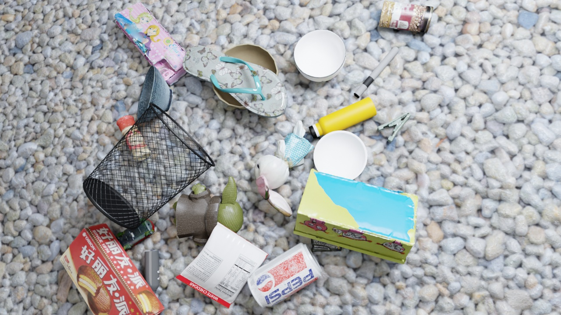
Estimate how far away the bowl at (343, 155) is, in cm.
85.2
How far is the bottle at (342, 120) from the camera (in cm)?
86.7
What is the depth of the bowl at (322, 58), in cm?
89.2
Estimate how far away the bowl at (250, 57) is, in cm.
91.6
